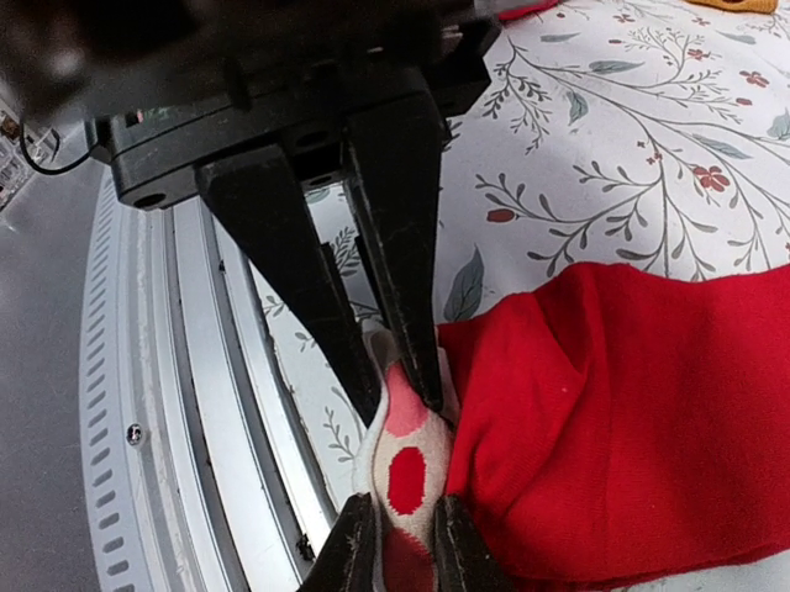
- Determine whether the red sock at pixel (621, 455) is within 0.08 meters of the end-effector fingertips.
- yep
